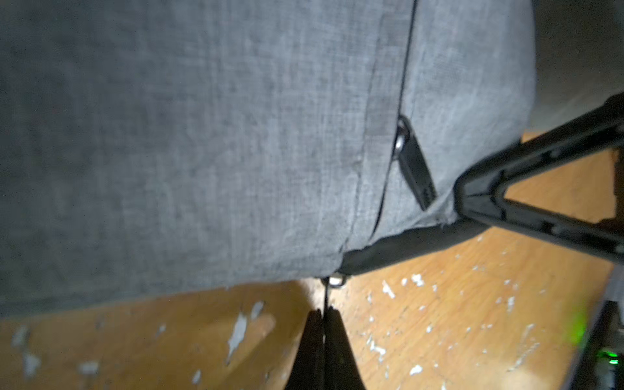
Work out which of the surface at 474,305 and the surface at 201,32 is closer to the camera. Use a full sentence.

In the comparison between the surface at 474,305 and the surface at 201,32, the closer to the camera is the surface at 201,32.

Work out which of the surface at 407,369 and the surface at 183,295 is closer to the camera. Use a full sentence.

In the comparison between the surface at 407,369 and the surface at 183,295, the closer to the camera is the surface at 183,295.

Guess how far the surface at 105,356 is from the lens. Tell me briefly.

The depth of the surface at 105,356 is 0.068 meters.

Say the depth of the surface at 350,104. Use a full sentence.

The range from the camera to the surface at 350,104 is 0.060 meters.

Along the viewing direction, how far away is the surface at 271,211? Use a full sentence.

The range from the camera to the surface at 271,211 is 0.060 meters.

